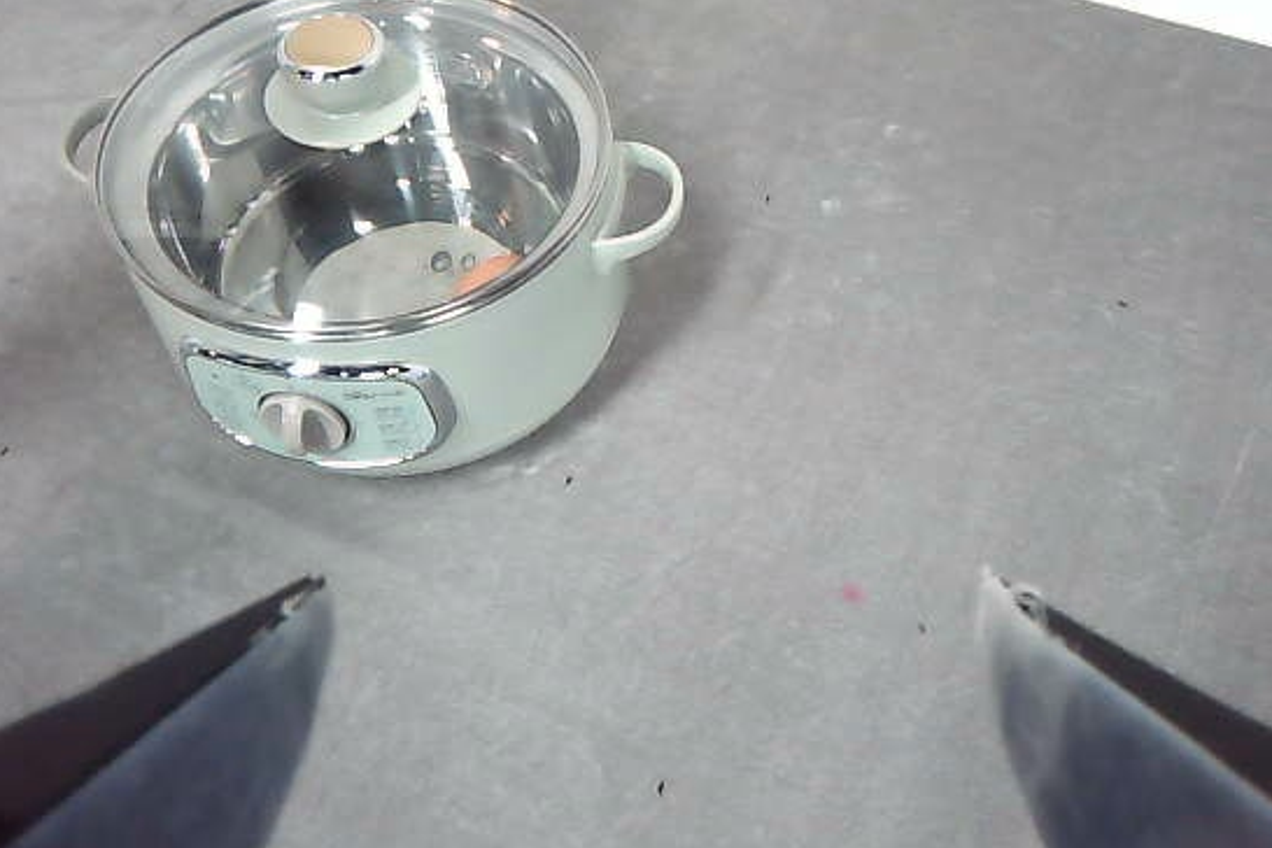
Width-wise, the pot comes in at 23.9cm.
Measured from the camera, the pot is 61.0cm away.
